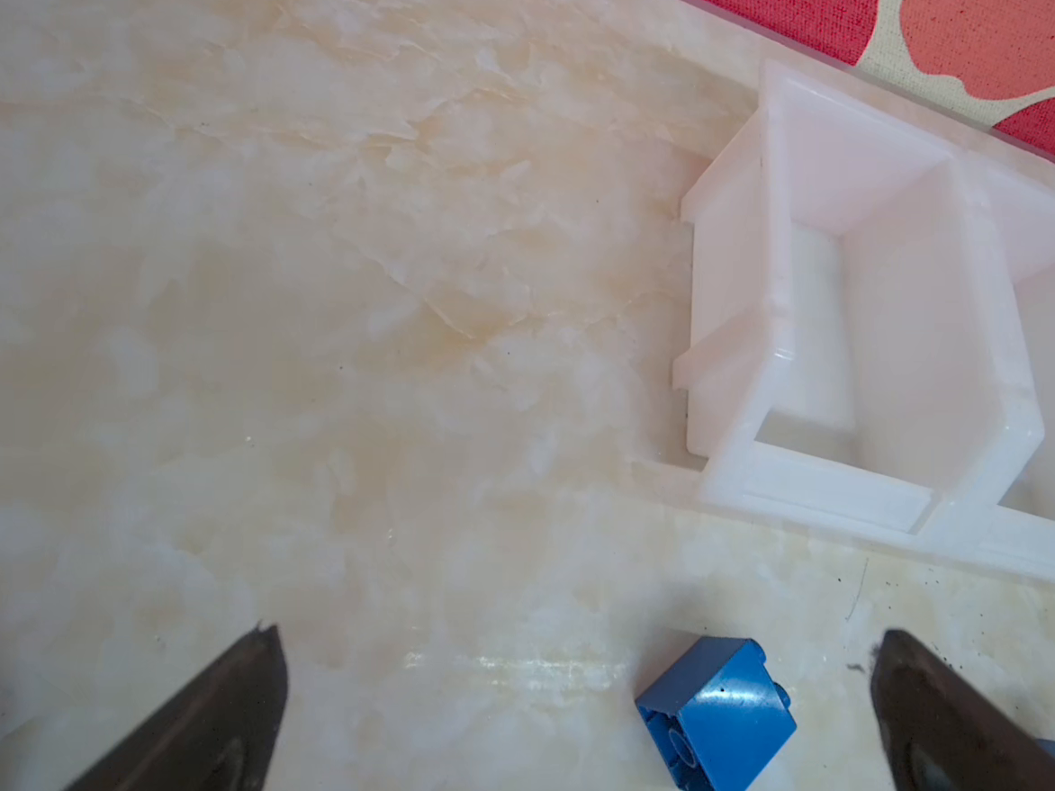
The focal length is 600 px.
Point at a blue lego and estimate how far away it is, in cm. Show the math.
Position in the image: (717, 716)
Edge pixels: (668, 768), (766, 673)
Apparent size = √((766 - 668)² + (768 - 673)²) = 136 px
True size ≈ 5.1 cm
Distance = focal length · true size / apparent size = 600 · 5.1 / 136 = 22.5 cm
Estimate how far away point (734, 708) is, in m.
0.208
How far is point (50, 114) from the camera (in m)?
0.233
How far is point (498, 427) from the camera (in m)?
0.249
